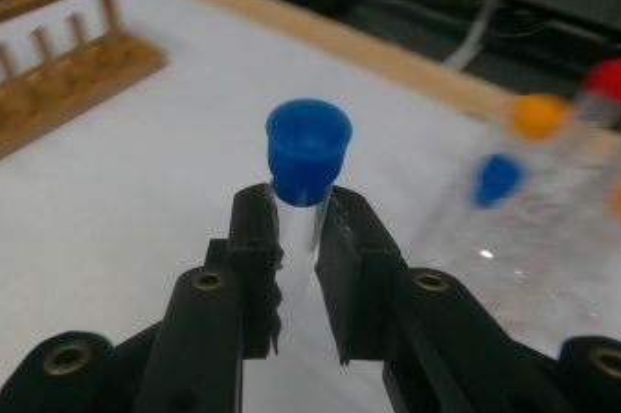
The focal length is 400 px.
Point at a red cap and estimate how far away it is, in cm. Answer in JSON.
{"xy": [616, 78], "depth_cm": 18.6}
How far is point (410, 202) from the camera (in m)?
0.294
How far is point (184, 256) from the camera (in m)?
0.259
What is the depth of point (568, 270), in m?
0.181
